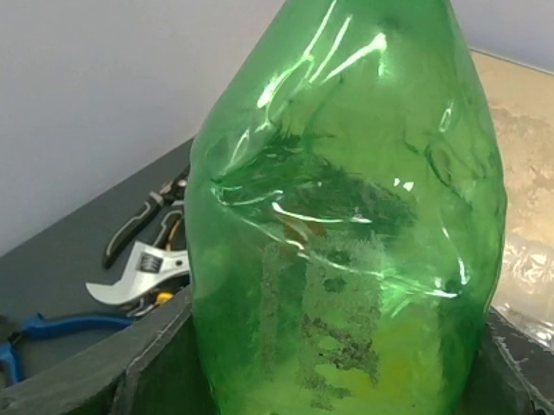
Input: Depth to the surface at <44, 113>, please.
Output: Roughly 66 centimeters from the viewpoint.
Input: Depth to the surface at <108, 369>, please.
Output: Roughly 9 centimeters from the viewpoint.
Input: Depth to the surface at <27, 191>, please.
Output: Roughly 68 centimeters from the viewpoint.
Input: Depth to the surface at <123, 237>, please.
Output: Roughly 66 centimeters from the viewpoint.
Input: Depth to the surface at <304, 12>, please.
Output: Roughly 9 centimeters from the viewpoint.
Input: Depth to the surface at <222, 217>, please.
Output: Roughly 10 centimeters from the viewpoint.
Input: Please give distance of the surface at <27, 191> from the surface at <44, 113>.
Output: About 9 centimeters apart.
